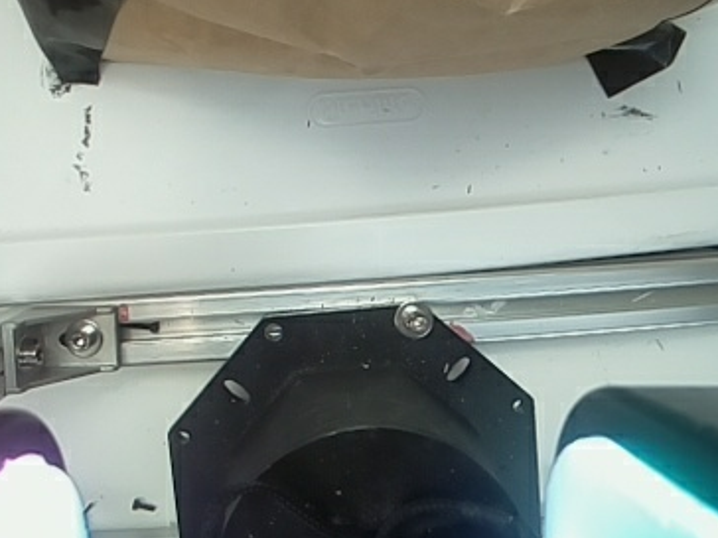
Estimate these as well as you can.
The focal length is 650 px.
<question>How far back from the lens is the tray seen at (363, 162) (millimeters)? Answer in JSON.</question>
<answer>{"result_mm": 271}</answer>
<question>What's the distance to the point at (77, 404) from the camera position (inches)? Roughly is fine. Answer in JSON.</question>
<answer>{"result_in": 10}</answer>
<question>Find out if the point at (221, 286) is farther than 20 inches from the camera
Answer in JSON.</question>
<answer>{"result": false}</answer>
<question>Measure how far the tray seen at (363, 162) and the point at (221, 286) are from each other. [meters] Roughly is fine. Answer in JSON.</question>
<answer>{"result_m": 0.08}</answer>
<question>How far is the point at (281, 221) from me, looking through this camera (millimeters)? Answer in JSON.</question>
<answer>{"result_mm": 269}</answer>
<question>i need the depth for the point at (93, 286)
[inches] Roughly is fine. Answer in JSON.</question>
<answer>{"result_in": 10}</answer>
